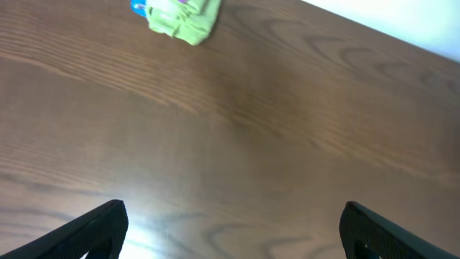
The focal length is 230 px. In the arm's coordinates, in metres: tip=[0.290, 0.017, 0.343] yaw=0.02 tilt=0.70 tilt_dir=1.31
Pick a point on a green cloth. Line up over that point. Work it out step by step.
Green cloth: at (181, 20)
Spot straight below the gripper: (187, 186)
Offset right in the image ≈ -0.028 m
Offset up in the image ≈ 0.300 m
Image right, in the arm's axes = (cos(yaw), sin(yaw)) = (cos(0.02), sin(0.02)) = (1.000, 0.020)
Image up, in the arm's axes = (-sin(yaw), cos(yaw)) = (-0.020, 1.000)
Move = offset right × image right + offset up × image up = -0.028 × (1.000, 0.020) + 0.300 × (-0.020, 1.000) = (-0.034, 0.299) m
Target = tip + move = (0.290, 0.017) + (-0.034, 0.299) = (0.256, 0.316) m
Length of the move = √((-0.034)² + 0.299²) = 0.301 m
Lined up before moving (within 0.02 m)? 0.301 ≥ 0.02, so no
